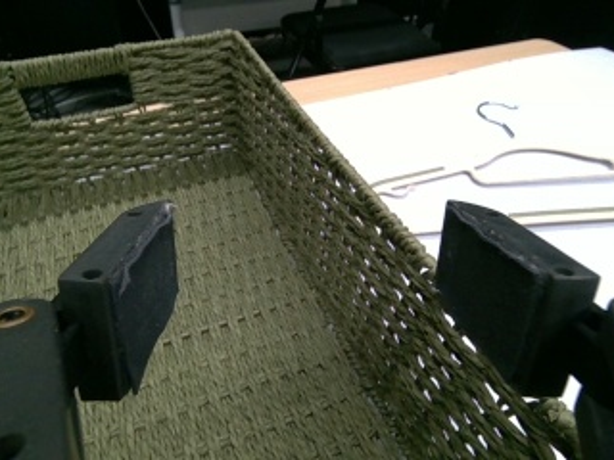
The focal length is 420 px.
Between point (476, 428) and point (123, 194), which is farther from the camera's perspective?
point (123, 194)

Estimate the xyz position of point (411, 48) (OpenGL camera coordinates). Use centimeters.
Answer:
(30.3, 52.9, -123.2)

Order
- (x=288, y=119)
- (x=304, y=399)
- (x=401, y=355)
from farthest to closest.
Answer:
(x=288, y=119) → (x=304, y=399) → (x=401, y=355)

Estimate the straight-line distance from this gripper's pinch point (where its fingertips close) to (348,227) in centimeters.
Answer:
12.4

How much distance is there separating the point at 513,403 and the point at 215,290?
198 mm

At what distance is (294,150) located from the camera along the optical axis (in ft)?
0.892

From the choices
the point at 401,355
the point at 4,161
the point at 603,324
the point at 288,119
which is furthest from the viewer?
the point at 4,161

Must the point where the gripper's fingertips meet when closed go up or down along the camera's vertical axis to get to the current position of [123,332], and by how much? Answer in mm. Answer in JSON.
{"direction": "down", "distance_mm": 23}

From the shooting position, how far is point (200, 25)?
1586mm

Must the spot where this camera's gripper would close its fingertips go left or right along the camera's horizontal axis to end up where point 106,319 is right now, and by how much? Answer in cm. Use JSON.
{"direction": "left", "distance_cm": 3.3}

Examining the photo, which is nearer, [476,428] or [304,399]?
[476,428]

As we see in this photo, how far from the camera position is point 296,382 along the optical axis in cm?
24.9

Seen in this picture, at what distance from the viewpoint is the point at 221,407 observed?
0.235 metres

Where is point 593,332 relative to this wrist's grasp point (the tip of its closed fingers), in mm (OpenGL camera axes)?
(52, -23, 32)

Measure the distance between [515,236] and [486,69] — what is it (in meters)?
0.587

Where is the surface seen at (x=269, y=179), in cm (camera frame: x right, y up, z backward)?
(-3.0, 4.1, -33.3)

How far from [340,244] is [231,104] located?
198 millimetres

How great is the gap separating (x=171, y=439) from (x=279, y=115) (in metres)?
0.209

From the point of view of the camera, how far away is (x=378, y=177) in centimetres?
40.5

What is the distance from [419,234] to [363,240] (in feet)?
0.487

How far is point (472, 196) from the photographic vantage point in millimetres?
392

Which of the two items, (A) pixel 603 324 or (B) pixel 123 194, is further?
(B) pixel 123 194

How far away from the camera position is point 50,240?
12.27 inches

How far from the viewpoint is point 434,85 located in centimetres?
55.0

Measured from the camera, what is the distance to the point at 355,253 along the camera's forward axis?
8.96 inches

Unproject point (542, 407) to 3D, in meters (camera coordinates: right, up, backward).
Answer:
(0.075, -0.057, -0.138)

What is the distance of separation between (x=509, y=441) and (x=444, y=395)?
0.033m
